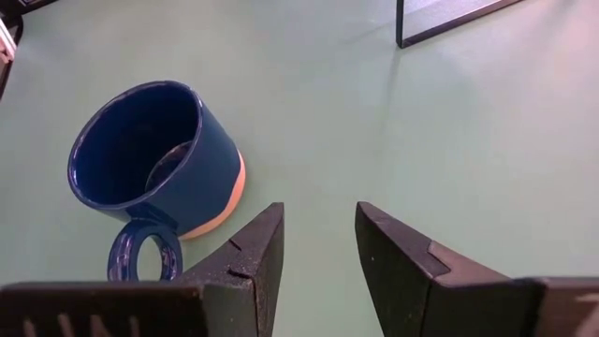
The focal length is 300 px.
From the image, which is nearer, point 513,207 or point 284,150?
point 513,207

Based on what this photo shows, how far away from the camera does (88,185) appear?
21.4 centimetres

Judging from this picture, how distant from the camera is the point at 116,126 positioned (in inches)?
9.48

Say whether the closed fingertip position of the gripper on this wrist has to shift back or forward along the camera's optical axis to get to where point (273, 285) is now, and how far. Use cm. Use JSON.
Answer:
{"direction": "back", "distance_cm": 2.7}

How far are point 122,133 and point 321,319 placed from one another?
21.2 cm

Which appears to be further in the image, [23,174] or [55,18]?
[55,18]

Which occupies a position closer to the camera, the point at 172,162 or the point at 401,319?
the point at 401,319

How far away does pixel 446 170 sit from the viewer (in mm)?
237

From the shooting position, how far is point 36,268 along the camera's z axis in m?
0.28

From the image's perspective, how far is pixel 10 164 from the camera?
366mm

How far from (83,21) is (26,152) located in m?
0.26

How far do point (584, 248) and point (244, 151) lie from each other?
26.4 cm

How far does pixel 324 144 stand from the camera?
274mm

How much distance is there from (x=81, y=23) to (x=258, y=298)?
619mm

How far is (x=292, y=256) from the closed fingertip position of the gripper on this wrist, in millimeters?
134

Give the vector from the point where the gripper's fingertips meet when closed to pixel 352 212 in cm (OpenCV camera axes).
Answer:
(3.1, 1.5, 12.9)

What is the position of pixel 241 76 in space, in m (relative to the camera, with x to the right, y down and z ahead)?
(-0.066, -0.106, 0.343)

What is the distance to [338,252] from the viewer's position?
0.23 m

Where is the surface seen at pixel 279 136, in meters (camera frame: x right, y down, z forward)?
(-0.019, -0.032, 0.291)

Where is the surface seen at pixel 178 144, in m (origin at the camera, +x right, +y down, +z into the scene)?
(-0.115, -0.024, 0.288)

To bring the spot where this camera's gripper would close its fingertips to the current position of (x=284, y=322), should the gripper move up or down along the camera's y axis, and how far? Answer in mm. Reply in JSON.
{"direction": "down", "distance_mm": 89}

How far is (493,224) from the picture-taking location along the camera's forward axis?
0.691 ft

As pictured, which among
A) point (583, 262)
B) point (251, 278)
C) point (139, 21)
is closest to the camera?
point (251, 278)

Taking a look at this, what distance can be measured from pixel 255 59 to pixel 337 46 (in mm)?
94

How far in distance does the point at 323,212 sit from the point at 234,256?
0.596 ft

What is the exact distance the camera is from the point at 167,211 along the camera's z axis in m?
0.20

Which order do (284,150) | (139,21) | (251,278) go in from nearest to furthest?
(251,278) → (284,150) → (139,21)
